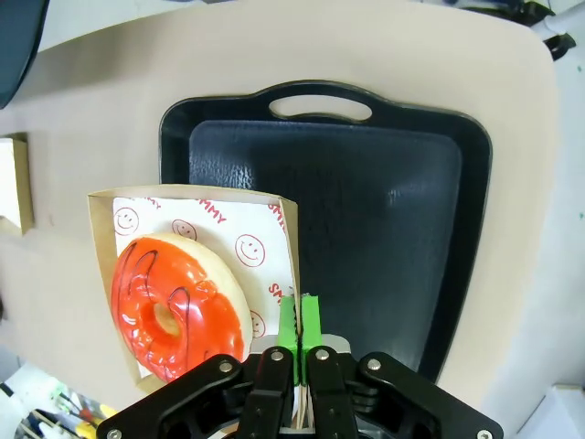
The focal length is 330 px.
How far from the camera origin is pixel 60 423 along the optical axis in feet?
2.47

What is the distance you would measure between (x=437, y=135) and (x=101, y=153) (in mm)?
345

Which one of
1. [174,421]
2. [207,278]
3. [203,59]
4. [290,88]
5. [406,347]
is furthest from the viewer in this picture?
[406,347]

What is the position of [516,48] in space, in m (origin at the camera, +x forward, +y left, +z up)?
(0.218, -0.196, 0.159)

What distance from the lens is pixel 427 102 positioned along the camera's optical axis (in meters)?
0.25

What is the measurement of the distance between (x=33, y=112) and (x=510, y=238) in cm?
58.5

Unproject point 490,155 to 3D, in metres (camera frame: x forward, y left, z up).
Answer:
(0.226, -0.152, 0.056)

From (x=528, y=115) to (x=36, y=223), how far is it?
0.61m

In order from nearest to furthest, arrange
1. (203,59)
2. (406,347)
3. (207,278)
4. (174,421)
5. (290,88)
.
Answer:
1. (174,421)
2. (207,278)
3. (290,88)
4. (203,59)
5. (406,347)

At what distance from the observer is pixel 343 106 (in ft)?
0.86

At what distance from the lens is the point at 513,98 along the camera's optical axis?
9.18 inches

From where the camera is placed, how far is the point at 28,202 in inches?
14.43

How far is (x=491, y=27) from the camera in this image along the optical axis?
0.22m

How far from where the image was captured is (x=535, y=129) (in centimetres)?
23.6

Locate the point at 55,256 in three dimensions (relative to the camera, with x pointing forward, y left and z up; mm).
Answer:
(385, 344, -42)

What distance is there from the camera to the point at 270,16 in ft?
0.83

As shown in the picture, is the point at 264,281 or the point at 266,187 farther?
the point at 266,187

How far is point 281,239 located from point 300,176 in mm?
145

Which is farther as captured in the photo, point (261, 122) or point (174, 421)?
point (261, 122)

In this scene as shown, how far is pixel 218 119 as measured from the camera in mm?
285

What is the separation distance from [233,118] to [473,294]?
28.2 cm

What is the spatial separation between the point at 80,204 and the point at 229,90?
0.24m

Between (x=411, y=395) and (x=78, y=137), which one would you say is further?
(x=78, y=137)
